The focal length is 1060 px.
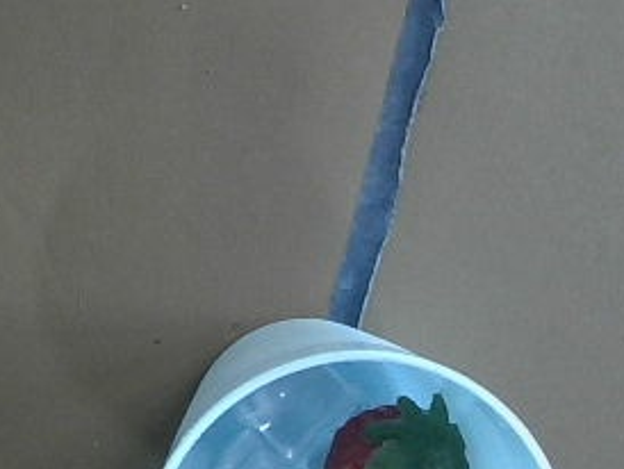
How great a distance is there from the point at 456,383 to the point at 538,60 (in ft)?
0.324

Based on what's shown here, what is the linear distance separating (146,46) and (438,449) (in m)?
0.119

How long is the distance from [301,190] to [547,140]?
0.065 meters

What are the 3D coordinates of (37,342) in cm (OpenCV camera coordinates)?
(-6.9, 2.7, 26.7)

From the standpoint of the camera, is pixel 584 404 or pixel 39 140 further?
pixel 584 404

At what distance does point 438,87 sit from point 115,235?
0.091m

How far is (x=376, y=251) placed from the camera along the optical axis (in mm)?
275

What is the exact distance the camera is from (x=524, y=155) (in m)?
0.277

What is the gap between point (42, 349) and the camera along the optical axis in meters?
0.267

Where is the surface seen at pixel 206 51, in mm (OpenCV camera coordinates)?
(-27, -46, 263)

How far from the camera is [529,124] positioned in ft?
0.906

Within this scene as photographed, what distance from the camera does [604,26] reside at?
0.275 meters

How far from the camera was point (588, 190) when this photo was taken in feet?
0.919

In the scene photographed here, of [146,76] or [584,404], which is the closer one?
[146,76]

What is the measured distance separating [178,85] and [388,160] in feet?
0.186

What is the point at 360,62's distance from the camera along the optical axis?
268 millimetres

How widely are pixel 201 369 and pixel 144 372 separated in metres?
0.014

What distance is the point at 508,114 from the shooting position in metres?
0.275

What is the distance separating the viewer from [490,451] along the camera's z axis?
227mm

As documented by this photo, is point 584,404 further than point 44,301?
Yes

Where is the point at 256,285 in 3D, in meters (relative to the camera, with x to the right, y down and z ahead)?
(-0.014, 0.013, 0.272)
